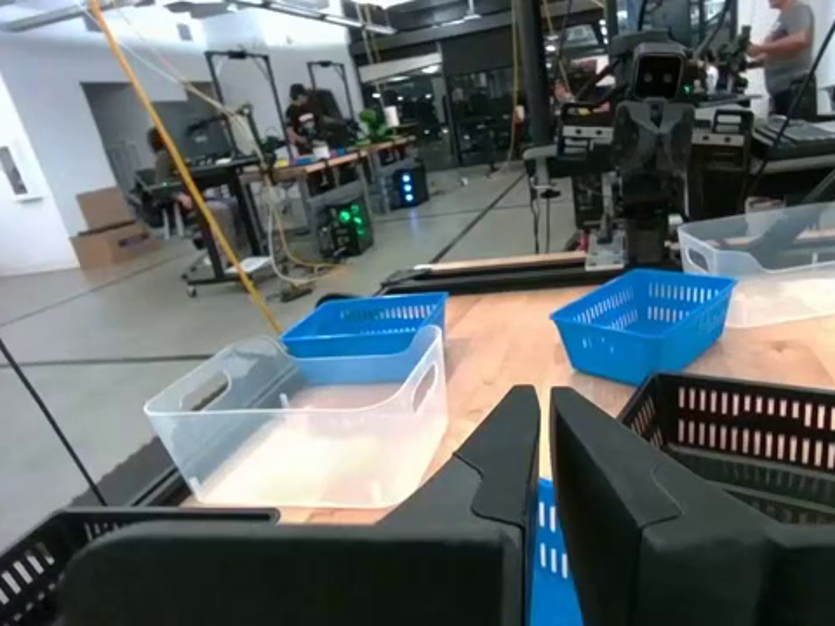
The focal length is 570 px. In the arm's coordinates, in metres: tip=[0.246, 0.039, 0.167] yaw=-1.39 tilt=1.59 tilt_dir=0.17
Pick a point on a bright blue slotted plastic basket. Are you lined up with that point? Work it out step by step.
Bright blue slotted plastic basket: pixel (547, 593)
Spot straight below the gripper: below the image
Error right in the image ≈ -0.007 m
Error up in the image ≈ 0.120 m
Image right, in the arm's axes = (cos(yaw), sin(yaw)) = (cos(-1.39), sin(-1.39)) = (0.180, -0.984)
Image up, in the arm's axes = (-sin(yaw), cos(yaw)) = (0.984, 0.180)
Move = error right · image right + error up · image up = -0.007 · (0.180, -0.984) + 0.120 · (0.984, 0.180) = (0.117, 0.028) m
Target = tip + move = (0.246, 0.039) + (0.117, 0.028) = (0.363, 0.067) m
Length of the move = √(0.117² + 0.028²) = 0.120 m
Lined up (within 0.02 m)? 0.120 ≥ 0.02, so no
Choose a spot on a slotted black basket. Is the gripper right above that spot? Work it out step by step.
Slotted black basket: pixel (9, 593)
Spot straight below the gripper: below the image
Error right in the image ≈ -0.297 m
Error up in the image ≈ 0.143 m
Image right, in the arm's axes = (cos(yaw), sin(yaw)) = (cos(-1.39), sin(-1.39)) = (0.180, -0.984)
Image up, in the arm's axes = (-sin(yaw), cos(yaw)) = (0.984, 0.180)
Move = error right · image right + error up · image up = -0.297 · (0.180, -0.984) + 0.143 · (0.984, 0.180) = (0.087, 0.318) m
Target = tip + move = (0.246, 0.039) + (0.087, 0.318) = (0.333, 0.357) m
Length of the move = √(0.087² + 0.318²) = 0.330 m
Lined up (within 0.02 m)? 0.330 ≥ 0.02, so no
